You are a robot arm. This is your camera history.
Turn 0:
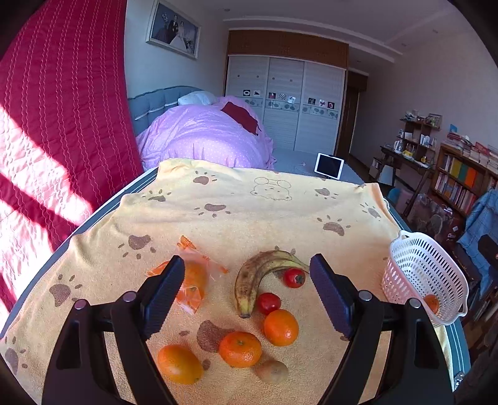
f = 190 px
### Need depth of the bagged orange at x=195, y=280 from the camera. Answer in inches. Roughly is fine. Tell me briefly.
About 8 in.

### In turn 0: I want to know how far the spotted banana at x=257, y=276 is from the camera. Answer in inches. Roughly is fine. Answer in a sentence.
It's roughly 9 in from the lens.

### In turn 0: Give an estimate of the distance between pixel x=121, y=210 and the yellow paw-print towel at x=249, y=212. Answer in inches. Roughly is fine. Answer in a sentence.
It's about 10 in.

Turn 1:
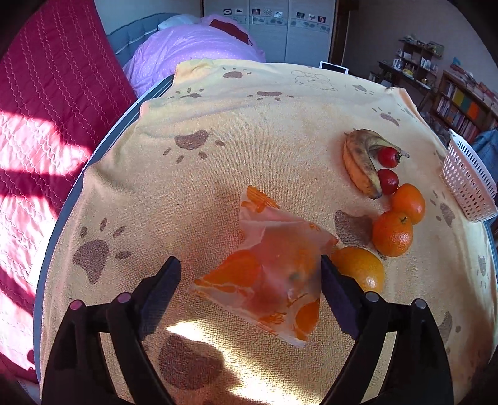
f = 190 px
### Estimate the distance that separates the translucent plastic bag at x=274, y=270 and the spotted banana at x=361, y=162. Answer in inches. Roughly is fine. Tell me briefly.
Around 6 in, point to point.

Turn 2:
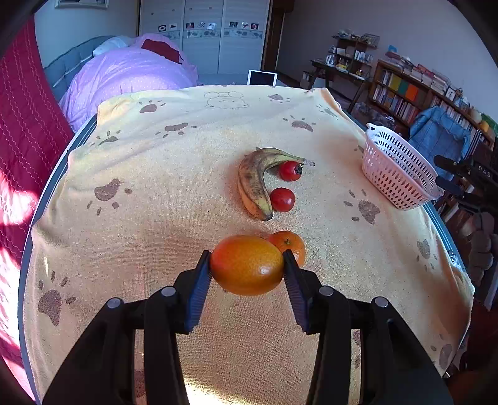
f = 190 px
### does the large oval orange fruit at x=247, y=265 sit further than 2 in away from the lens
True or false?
True

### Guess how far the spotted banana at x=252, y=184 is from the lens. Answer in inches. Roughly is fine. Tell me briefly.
Maybe 8 in.

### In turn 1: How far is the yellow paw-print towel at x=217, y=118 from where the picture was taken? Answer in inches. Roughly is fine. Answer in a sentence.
The depth is 9 in.

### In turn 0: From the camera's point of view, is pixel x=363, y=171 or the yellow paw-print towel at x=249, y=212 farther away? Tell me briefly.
Pixel x=363, y=171, I'd say.

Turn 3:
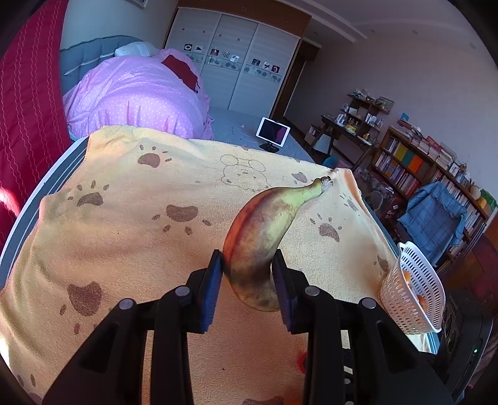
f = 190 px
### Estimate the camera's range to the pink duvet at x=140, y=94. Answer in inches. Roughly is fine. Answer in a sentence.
I'd say 27 in.

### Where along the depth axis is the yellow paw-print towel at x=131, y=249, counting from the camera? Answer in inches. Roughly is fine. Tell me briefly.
Looks like 7 in.

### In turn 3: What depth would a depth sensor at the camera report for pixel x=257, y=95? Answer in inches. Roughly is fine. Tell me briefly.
Roughly 127 in from the viewpoint.

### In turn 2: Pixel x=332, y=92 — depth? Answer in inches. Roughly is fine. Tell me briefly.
About 104 in.

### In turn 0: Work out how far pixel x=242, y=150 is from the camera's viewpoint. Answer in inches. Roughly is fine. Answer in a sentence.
It's 44 in away.

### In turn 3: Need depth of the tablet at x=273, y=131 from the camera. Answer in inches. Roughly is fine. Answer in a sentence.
I'd estimate 56 in.

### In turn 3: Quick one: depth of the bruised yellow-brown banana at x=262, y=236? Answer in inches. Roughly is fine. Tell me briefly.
Close to 4 in.

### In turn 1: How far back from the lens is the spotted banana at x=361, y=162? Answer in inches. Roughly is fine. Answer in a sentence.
It's 6 in away.

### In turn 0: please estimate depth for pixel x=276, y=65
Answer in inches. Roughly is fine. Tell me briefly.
Estimated at 117 in.

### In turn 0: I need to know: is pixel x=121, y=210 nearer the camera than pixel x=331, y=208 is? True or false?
True

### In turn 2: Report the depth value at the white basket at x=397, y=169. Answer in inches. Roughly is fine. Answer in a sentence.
The depth is 8 in.

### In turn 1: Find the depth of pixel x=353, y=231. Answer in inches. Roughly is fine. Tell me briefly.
Somewhere near 6 in.

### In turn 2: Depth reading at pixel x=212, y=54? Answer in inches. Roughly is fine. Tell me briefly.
Roughly 106 in from the viewpoint.

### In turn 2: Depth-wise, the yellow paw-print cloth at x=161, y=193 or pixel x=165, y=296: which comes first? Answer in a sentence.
Pixel x=165, y=296 is nearer.

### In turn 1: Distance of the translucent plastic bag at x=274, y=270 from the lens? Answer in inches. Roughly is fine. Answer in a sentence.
It's roughly 4 in from the lens.

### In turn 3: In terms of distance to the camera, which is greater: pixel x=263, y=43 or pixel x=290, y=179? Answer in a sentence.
Pixel x=263, y=43, it's more distant.

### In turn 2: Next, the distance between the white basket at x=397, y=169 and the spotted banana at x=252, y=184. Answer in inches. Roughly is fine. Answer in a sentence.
I get 8 in.

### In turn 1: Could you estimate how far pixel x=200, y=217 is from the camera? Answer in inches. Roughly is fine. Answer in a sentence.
It's about 6 in away.

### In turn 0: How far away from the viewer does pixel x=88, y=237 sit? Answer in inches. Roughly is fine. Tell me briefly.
Approximately 10 in.

